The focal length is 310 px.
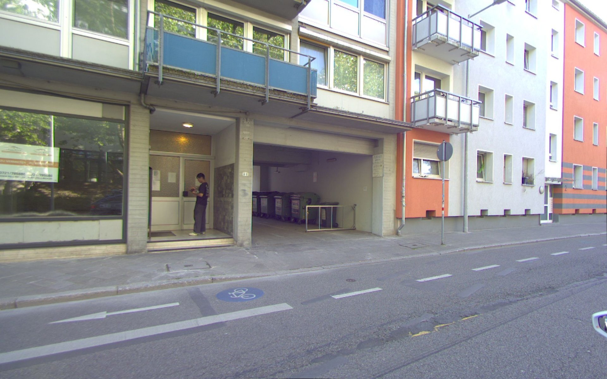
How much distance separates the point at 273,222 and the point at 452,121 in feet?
26.5

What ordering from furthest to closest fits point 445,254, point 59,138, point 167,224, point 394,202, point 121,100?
point 59,138, point 394,202, point 167,224, point 445,254, point 121,100

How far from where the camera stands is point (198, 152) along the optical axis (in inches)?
403

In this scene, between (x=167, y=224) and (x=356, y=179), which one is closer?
(x=167, y=224)

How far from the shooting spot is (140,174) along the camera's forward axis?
719 cm

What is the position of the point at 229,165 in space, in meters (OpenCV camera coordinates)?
(-2.13, -0.71, 8.71)

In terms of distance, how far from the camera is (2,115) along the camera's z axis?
6809mm

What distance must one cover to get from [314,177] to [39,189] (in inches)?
575

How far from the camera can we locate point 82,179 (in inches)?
713

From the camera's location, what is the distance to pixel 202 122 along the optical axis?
9.08m

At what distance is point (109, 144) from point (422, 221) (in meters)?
11.9

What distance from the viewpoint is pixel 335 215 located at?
1364 centimetres

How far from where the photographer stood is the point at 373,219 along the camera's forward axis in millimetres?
11362

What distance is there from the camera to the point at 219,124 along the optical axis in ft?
30.4

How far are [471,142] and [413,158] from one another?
3224 millimetres

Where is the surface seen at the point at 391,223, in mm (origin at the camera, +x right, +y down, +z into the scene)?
(3123, 1103, 11287)

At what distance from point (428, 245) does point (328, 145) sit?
4.41m

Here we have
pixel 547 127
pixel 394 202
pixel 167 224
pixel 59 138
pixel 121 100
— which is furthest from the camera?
pixel 547 127

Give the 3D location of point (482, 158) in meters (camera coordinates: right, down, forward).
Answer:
(8.22, -1.51, 14.47)

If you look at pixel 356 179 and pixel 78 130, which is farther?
pixel 356 179

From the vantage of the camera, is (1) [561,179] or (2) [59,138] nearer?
(2) [59,138]

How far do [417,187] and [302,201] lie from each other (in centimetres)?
504

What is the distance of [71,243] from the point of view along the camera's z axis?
672 centimetres
